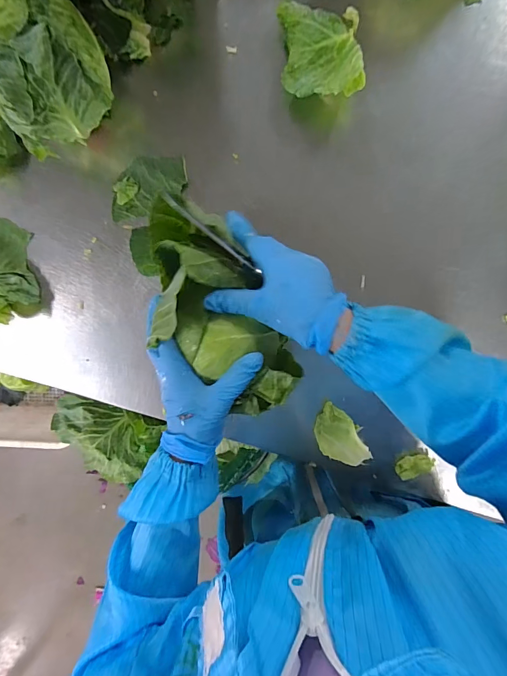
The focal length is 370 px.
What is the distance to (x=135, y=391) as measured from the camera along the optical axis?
19.80 inches

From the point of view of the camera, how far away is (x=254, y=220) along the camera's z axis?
1.524 ft

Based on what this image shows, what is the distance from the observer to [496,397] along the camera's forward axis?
28.6 cm

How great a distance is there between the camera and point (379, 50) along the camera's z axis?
17.55 inches

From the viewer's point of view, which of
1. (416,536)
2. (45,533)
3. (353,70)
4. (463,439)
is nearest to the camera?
(416,536)

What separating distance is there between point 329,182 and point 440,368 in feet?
0.899

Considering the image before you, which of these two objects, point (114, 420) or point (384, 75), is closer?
point (384, 75)

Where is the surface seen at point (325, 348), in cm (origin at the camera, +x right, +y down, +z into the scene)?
(6.5, 0.9, 32.8)

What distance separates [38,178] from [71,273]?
0.446ft

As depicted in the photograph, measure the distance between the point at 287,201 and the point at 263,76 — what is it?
0.159m

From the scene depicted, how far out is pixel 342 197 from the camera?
46.3 centimetres

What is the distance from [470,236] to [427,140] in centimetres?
13.1

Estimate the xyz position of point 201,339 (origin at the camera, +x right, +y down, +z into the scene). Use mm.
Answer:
(-49, 1, 347)

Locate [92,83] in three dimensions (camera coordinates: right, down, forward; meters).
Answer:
(-0.174, -0.277, 0.397)

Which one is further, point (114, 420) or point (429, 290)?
point (114, 420)

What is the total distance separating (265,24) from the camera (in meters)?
0.452

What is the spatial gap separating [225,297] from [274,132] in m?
0.259

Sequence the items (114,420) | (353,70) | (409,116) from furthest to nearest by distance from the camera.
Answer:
(114,420) → (409,116) → (353,70)

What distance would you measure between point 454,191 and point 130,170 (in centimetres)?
41.3

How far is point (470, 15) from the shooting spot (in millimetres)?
434

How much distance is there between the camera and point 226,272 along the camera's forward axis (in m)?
0.357

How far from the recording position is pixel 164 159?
1.551 feet

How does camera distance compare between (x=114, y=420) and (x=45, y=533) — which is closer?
(x=114, y=420)
